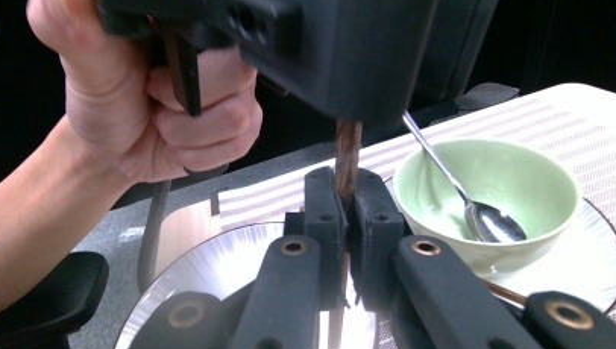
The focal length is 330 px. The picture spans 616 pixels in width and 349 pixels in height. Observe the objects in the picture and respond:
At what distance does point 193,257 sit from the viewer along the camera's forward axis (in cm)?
27.9

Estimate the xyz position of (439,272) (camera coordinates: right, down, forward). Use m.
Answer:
(0.025, 0.019, 0.063)

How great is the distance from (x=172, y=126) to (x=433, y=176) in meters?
0.228

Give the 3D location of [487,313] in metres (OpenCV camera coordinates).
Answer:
(0.029, 0.022, 0.053)

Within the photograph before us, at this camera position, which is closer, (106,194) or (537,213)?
(106,194)

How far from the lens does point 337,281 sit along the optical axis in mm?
81

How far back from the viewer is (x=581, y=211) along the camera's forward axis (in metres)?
0.252

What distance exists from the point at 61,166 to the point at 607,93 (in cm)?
59.4

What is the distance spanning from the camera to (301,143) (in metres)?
1.444

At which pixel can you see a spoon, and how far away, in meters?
(475,213), 0.258 meters

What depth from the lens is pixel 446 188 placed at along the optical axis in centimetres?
29.3

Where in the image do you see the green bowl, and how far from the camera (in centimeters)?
(521, 181), 25.9 centimeters

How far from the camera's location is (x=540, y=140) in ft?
1.234

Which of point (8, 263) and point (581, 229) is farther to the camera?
point (581, 229)

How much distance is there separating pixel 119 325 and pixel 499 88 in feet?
5.977

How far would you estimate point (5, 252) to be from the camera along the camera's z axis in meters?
0.214

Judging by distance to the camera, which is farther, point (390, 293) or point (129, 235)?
point (129, 235)

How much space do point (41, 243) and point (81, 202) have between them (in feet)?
0.162

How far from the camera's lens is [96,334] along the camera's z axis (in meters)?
1.054
